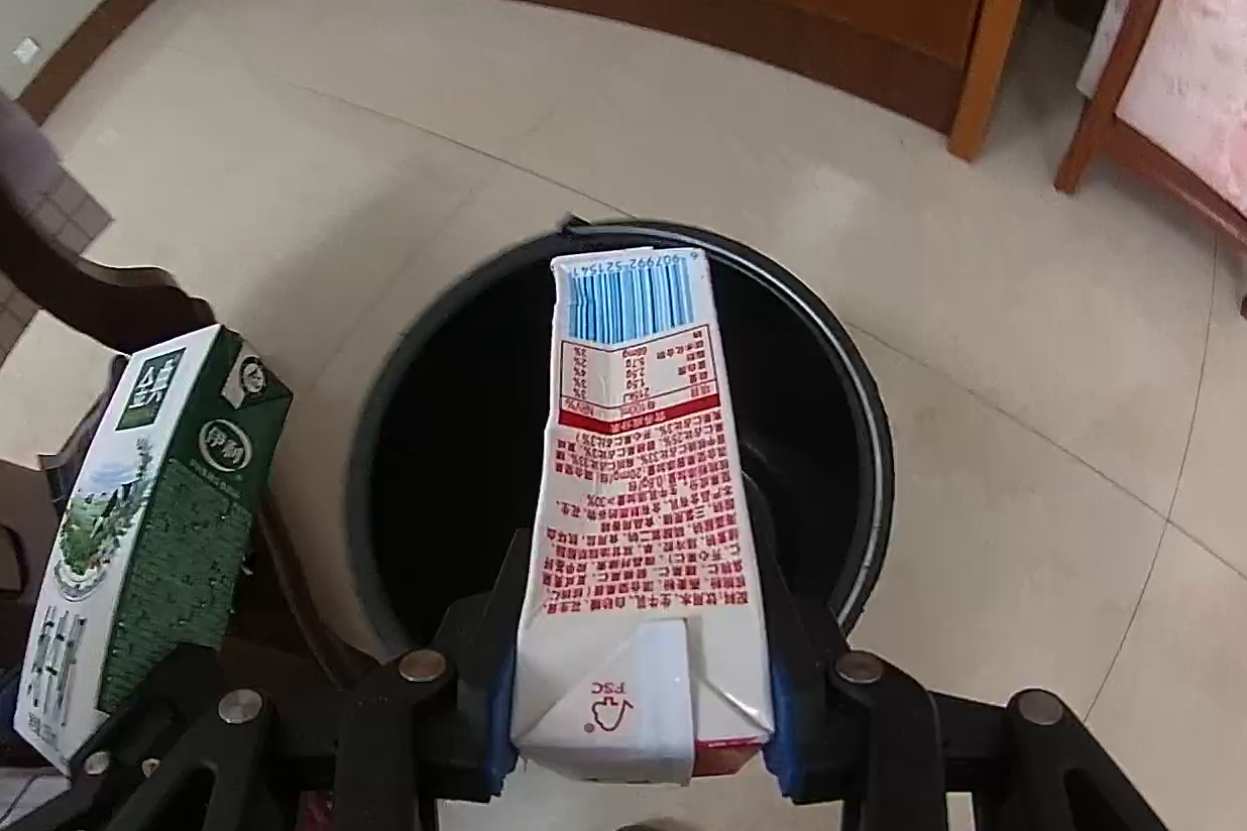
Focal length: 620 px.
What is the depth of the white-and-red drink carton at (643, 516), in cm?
9.9
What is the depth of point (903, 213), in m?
0.552
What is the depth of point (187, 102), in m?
0.988
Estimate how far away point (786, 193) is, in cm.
58.3
